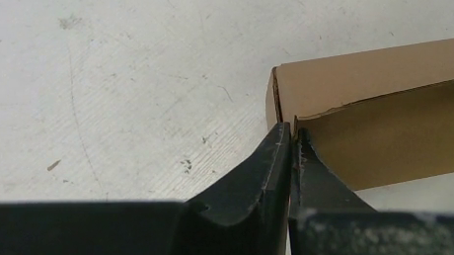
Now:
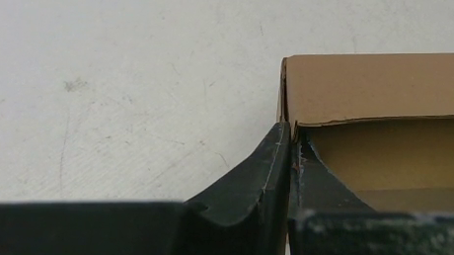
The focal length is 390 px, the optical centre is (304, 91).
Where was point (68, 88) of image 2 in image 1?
[64, 25]
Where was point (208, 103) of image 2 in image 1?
[207, 36]
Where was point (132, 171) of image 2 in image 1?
[142, 107]
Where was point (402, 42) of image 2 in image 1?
out of view
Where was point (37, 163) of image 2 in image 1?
[49, 103]
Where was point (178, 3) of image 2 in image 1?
out of view
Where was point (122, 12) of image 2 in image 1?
out of view
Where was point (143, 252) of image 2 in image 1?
on the gripper
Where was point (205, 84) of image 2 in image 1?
[202, 16]
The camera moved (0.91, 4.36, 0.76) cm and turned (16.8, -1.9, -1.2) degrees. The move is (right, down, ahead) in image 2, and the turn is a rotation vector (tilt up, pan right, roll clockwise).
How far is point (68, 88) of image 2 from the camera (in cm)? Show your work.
In image 1: (64, 25)
Lens distortion: small
Without the rotation = (64, 25) rotated by (-16.8, 1.9, 1.2) degrees = (84, 136)
Shift in y = 136 − 88 = 48 px
Pixels from centre = 136 − 91 = 45 px
Depth = (focal length × move down − pixels from centre × move ahead) ÷ shift = (390 × 4.36 − 45 × 0.76) ÷ 48 = (1700.4 − 34.2) ÷ 48 = 1666.2 ÷ 48 = 34.7 cm
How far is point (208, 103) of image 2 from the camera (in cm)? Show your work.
In image 1: (207, 36)
Lens distortion: small
Without the rotation = (207, 36) rotated by (-16.8, 1.9, 1.2) degrees = (221, 149)
Shift in y = 149 − 103 = 46 px
Pixels from centre = 149 − 91 = 58 px
Depth = (focal length × move down − pixels from centre × move ahead) ÷ shift = (390 × 4.36 − 58 × 0.76) ÷ 46 = (1700.4 − 44.08) ÷ 46 = 1656.32 ÷ 46 = 36.0 cm
